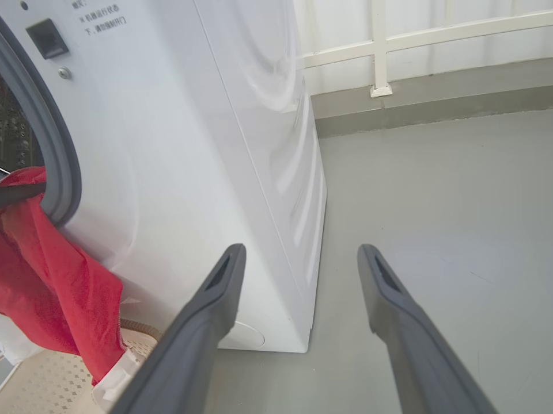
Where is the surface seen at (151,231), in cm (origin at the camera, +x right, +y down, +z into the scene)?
(-11.5, 2.3, 26.8)

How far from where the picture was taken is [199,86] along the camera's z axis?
185 millimetres

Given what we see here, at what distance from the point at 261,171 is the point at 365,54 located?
0.70m

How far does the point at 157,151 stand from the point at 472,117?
2.886 feet

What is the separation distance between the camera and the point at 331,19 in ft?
2.54

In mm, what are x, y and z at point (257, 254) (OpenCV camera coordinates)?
(-17, 43, 259)

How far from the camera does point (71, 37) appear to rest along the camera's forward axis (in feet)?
0.59

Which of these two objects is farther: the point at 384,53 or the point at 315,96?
the point at 315,96

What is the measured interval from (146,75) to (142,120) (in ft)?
0.10

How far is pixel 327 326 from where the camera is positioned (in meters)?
0.43

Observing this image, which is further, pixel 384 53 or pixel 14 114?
pixel 384 53

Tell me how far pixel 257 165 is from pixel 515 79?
2.941 ft

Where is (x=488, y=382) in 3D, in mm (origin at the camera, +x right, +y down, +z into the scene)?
(251, 208, 311)

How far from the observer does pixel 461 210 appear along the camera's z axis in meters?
0.53

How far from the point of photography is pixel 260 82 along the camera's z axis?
0.29 m

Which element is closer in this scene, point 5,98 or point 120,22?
point 120,22

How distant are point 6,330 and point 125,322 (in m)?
0.14

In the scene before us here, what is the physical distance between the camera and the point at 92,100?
0.671ft

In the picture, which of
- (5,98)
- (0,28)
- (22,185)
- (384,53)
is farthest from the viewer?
(384,53)

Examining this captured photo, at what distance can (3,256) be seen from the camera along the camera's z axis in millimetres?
317

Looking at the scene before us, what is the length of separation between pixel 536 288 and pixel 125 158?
53.3 cm

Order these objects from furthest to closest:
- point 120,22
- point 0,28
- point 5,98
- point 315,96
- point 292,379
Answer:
point 315,96
point 5,98
point 292,379
point 0,28
point 120,22

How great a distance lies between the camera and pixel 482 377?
317 mm
